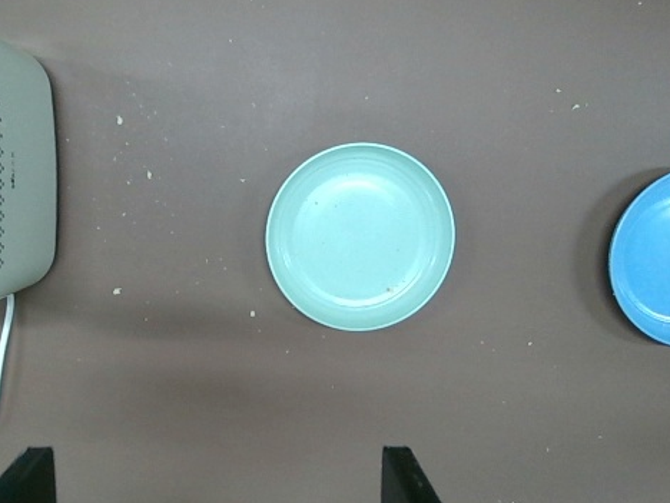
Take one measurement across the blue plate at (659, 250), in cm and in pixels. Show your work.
Physical size: about 17.4 cm
Edge pixels: (658, 179), (658, 340)
Size in the image = 340 - 179 = 161 px
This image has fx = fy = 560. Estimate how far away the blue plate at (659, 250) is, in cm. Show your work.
Distance from the camera = focal length * physical size / size in the image = 560 * 17.4 / 161 = 60.5 cm
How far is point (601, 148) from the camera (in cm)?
59.1
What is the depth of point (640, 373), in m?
0.622
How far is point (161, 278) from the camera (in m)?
0.611
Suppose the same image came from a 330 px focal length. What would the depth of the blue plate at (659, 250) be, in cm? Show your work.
Distance from the camera = focal length * physical size / size in the image = 330 * 17.4 / 161 = 35.7 cm
